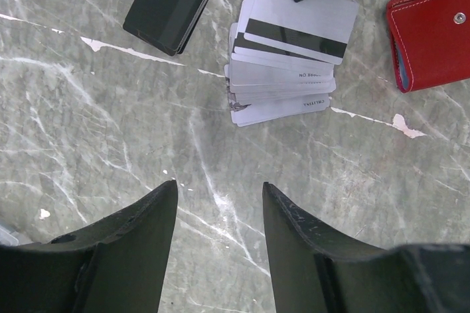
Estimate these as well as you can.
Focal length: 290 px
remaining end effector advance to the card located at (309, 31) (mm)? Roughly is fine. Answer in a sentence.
The forward offset of the card located at (309, 31) from the gripper's fingertips along the approach axis is 154 millimetres.
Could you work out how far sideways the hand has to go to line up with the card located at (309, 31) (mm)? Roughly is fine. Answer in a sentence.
Lining my fingers up with the card located at (309, 31) takes a sideways move of 71 millimetres right.
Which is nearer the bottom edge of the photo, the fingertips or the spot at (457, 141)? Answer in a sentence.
The fingertips are closer to the bottom edge than the spot at (457, 141).
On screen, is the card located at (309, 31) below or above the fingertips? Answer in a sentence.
In the picture, the card located at (309, 31) is above the fingertips.
